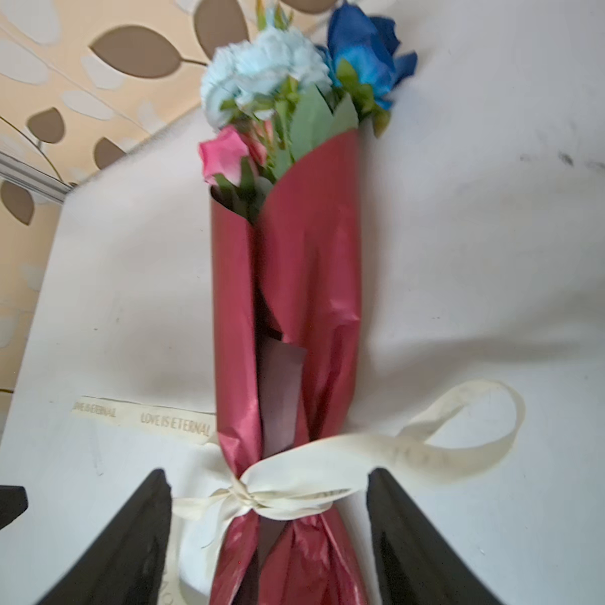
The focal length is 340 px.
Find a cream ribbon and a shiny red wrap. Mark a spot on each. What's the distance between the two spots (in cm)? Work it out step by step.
Cream ribbon: pixel (293, 484), depth ≈ 19.5 cm
Shiny red wrap: pixel (286, 261), depth ≈ 22.7 cm
Difference across the image ≈ 12.3 cm
Depth difference = 22.7 - 19.5 = 3.2 cm
Straight-line distance = √(difference across the image² + depth difference²) = √(12.3² + 3.2²) = 12.7 cm
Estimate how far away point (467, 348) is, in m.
0.196
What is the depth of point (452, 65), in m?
0.247
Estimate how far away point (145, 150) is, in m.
0.535
